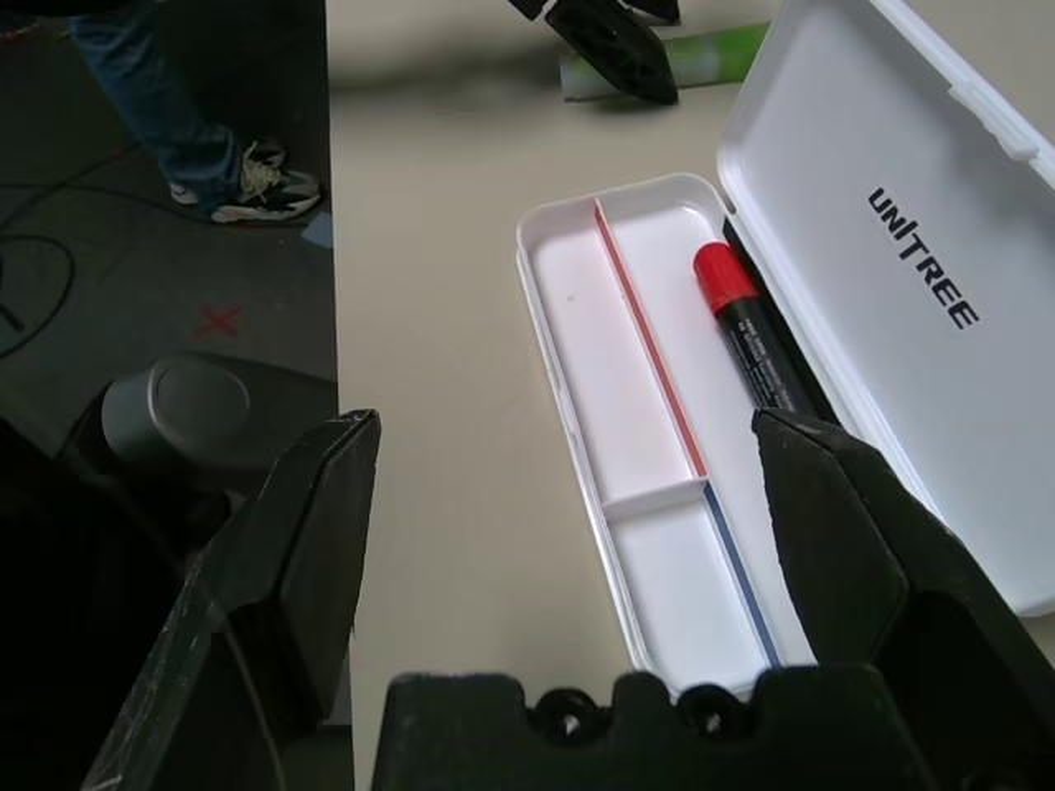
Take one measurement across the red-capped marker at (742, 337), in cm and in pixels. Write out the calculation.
Real span: about 1.6 cm
Opposite edges: (727, 345), (770, 325)
Span in pixels = sqrt((770 - 727)^2 + (345 - 325)^2) = 47 px
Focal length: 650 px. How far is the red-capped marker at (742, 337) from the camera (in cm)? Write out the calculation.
Depth = focal length * real span / span in pixels = 650 * 1.6 / 47 = 22.1 cm
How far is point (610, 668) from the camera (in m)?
0.19
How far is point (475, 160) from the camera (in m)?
0.32
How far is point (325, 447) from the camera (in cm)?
10.4
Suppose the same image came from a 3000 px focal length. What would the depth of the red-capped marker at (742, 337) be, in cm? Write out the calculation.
Depth = focal length * real span / span in pixels = 3000 * 1.6 / 47 = 102.1 cm
